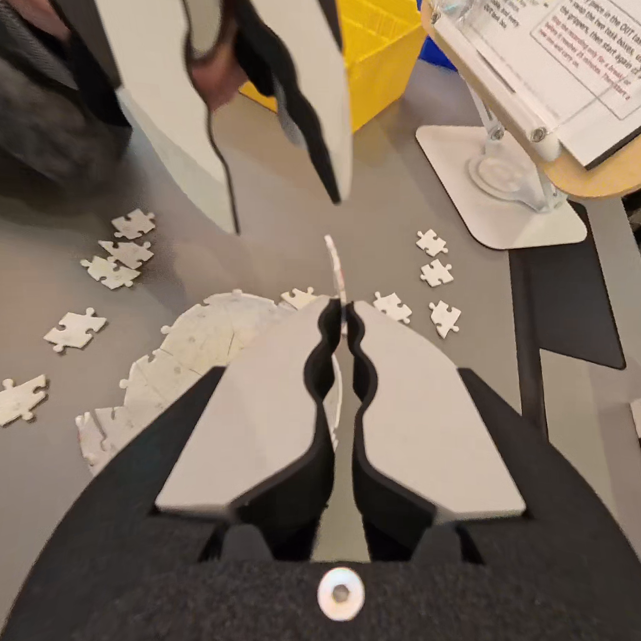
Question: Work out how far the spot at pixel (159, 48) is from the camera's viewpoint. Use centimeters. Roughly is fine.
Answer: 13

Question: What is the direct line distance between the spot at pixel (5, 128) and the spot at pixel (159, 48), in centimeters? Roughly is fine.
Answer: 20

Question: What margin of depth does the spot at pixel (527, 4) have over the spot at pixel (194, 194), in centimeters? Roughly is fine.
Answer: 19

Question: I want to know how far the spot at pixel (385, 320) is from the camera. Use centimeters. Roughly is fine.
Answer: 11

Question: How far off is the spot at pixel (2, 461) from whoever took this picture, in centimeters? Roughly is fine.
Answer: 24

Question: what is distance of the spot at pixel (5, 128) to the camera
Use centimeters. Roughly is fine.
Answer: 26

